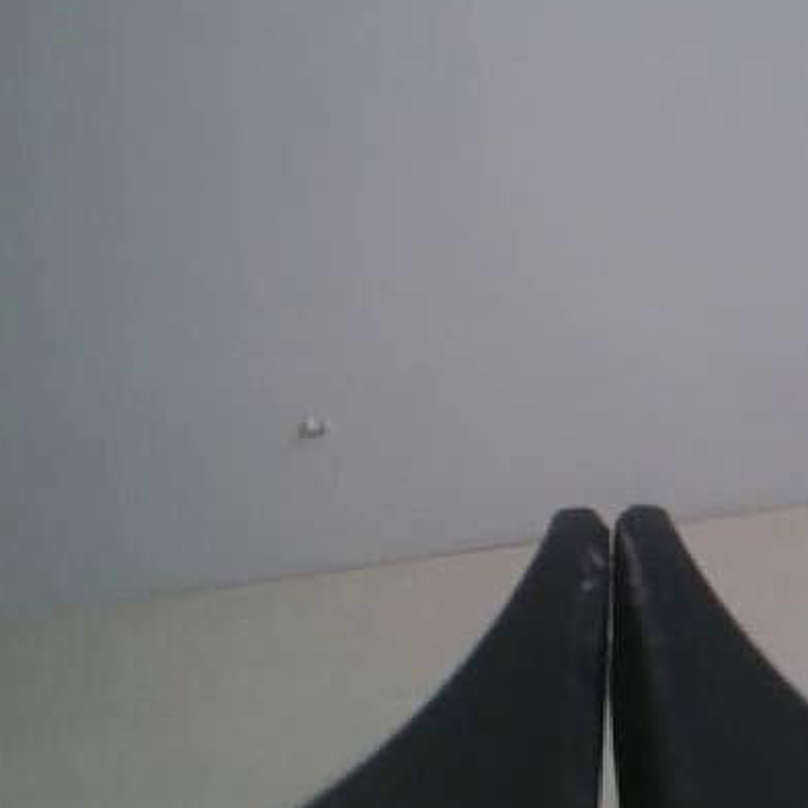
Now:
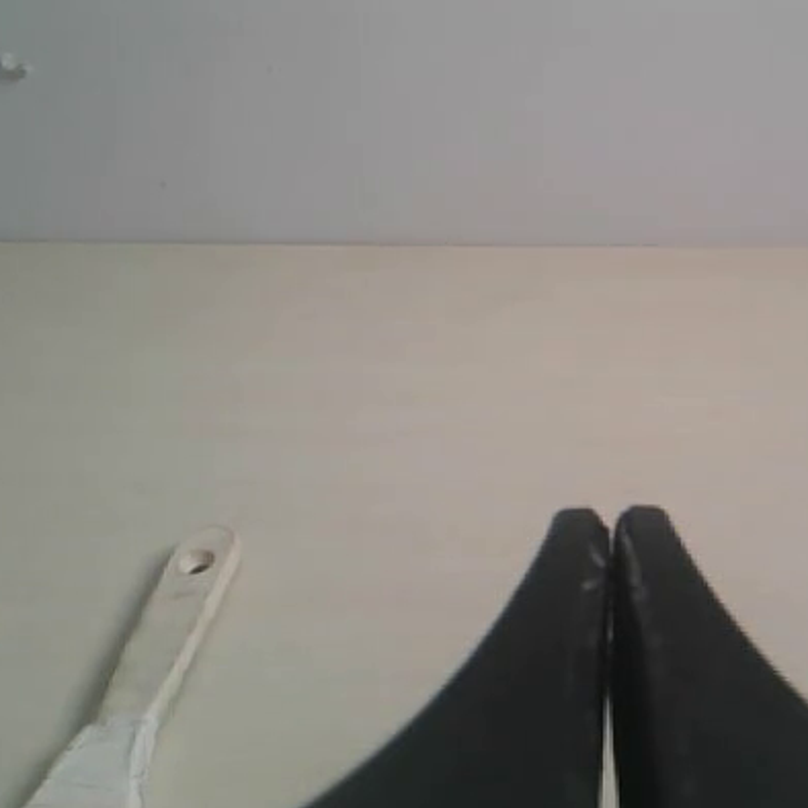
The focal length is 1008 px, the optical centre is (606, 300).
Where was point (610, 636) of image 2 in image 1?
on the gripper
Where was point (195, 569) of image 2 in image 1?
out of view
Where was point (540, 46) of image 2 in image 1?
[783, 327]
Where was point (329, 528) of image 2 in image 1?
out of view
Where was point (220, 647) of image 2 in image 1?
out of view
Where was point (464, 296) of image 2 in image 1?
[757, 586]
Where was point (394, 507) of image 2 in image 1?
out of view
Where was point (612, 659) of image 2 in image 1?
on the gripper
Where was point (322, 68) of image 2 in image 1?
[584, 383]
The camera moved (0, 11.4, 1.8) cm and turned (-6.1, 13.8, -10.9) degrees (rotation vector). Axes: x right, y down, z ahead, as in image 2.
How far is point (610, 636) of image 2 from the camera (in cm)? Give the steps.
Match in image 1: it moves with the camera, so can't triangulate
Depth by eye ≈ 9.9 cm
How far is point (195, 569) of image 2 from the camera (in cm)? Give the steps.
Match in image 1: out of view, so can't triangulate
Depth by eye ≈ 42.1 cm
